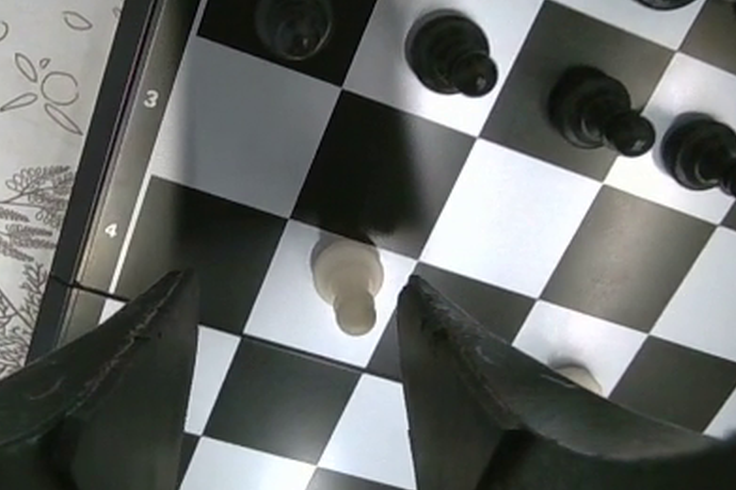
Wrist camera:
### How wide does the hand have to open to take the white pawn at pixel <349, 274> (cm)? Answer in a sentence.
Measured across, the white pawn at pixel <349, 274> comes to 1.4 centimeters.

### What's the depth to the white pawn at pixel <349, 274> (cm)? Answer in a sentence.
The distance from the camera to the white pawn at pixel <349, 274> is 16.0 centimeters.

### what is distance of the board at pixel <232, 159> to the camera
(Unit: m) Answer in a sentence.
Measured from the camera, the board at pixel <232, 159> is 0.157 meters away.

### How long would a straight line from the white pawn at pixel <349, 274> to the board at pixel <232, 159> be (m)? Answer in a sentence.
Measured point to point, the white pawn at pixel <349, 274> and the board at pixel <232, 159> are 0.036 meters apart.

